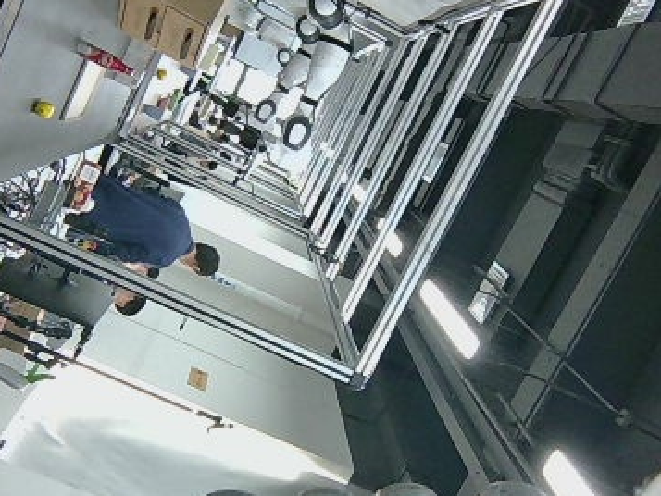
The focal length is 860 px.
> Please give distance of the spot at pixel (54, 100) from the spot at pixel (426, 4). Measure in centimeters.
144.3 cm.
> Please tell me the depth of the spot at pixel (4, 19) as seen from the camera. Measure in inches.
79.4 in.
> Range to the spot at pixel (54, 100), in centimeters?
278.3 cm.
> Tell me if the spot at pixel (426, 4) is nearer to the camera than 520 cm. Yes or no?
Yes.
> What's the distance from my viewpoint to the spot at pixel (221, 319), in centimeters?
225.8 cm.
